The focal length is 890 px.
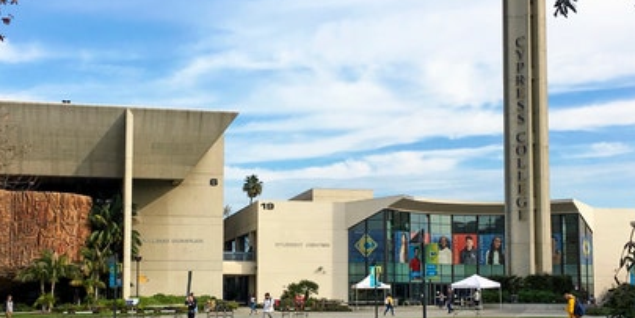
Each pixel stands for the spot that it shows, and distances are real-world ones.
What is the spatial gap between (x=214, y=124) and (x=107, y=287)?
15.9 m

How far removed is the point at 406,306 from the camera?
78362mm

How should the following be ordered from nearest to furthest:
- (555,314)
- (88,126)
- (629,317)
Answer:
1. (629,317)
2. (555,314)
3. (88,126)

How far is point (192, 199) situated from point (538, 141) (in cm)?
2954

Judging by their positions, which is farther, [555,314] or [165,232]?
[165,232]

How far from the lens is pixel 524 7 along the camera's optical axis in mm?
74958

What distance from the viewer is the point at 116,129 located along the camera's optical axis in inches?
2751

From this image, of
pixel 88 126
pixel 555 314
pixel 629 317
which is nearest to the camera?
pixel 629 317

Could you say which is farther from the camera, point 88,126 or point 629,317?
point 88,126

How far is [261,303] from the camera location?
7940cm

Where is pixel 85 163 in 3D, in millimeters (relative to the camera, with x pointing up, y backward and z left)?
(-380, -69866, 18507)

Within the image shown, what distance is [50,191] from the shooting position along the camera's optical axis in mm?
73910

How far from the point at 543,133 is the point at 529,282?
486 inches

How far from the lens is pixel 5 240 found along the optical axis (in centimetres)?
6229

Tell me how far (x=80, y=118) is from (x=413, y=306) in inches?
1290

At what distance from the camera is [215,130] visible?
71.0 meters

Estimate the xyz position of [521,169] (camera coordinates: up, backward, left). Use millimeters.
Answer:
(-897, -74677, -16910)

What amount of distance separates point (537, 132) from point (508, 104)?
3276 mm

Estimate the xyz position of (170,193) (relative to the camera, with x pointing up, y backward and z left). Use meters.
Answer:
(-2.96, -75.67, 12.67)

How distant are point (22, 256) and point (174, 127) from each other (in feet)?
50.4

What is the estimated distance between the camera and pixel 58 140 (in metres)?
68.5

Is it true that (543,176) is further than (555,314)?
Yes

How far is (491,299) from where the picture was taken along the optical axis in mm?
75743
